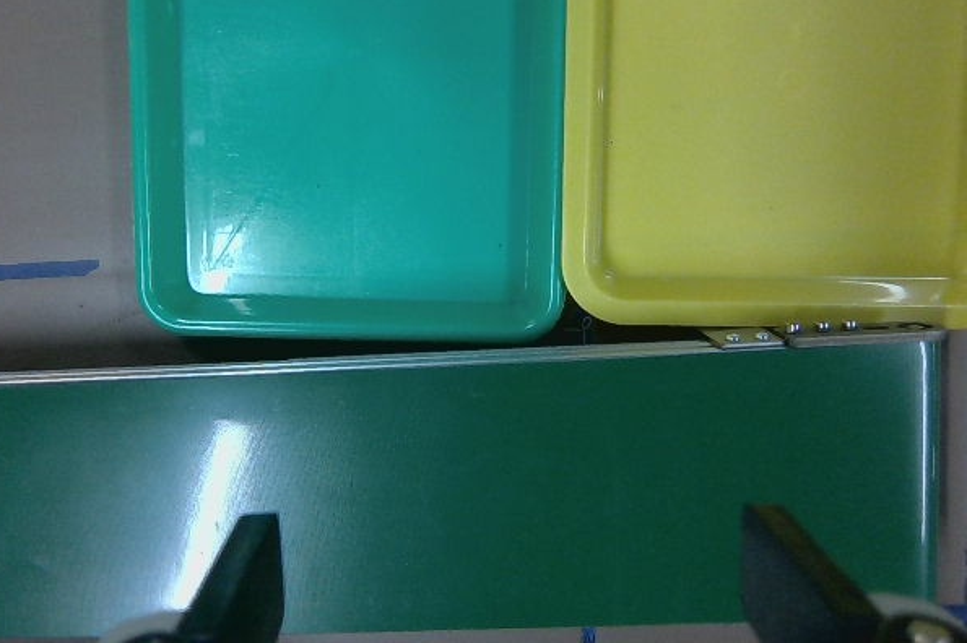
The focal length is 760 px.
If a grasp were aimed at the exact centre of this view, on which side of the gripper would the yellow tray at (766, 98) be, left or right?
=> Right.
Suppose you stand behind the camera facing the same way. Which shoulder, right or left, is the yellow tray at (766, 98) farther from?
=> Left.
